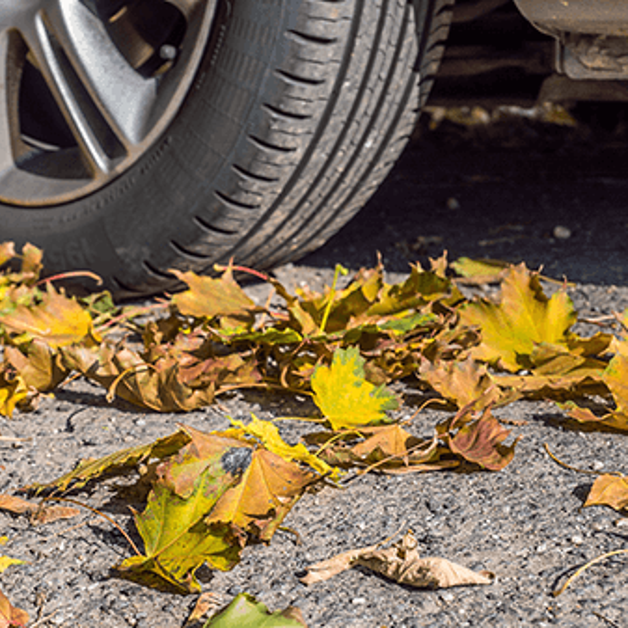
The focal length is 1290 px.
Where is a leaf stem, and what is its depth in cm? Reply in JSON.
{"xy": [101, 517], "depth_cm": 93.5}
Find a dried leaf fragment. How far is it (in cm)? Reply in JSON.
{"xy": [399, 567], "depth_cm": 84.4}
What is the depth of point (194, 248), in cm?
133.7
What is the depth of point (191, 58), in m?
1.283
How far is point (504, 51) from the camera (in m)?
1.491
